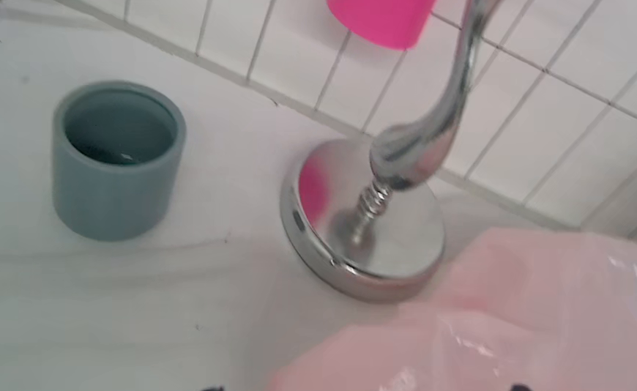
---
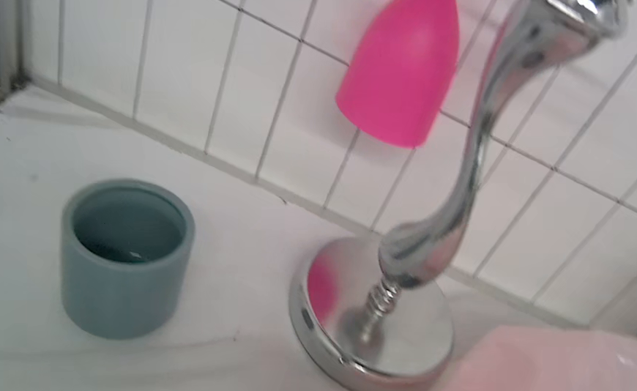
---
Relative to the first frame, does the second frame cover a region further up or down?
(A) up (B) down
(A)
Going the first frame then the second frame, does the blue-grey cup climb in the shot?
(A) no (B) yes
(A)
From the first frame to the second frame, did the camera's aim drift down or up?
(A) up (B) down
(A)
